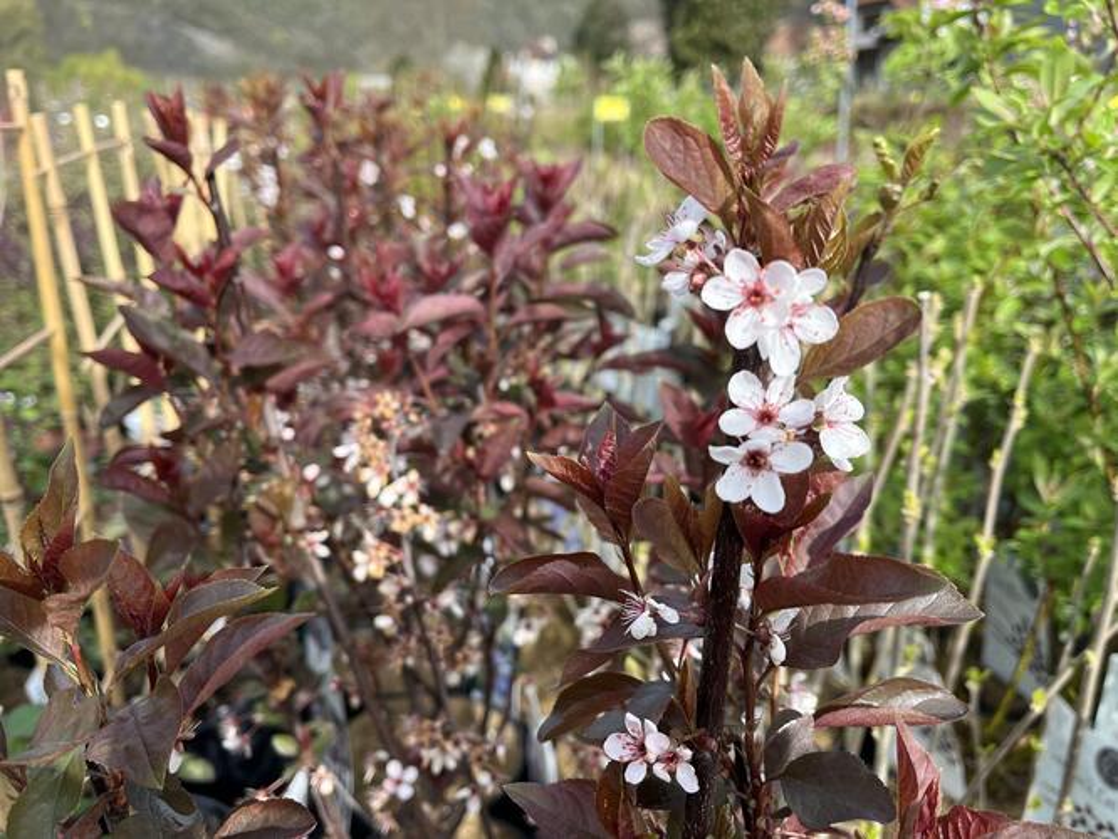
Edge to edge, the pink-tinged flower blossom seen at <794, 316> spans 2.1 cm.
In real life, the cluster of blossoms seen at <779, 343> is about 5.8 cm long.
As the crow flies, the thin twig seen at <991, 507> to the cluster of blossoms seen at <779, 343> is 30.3 cm.
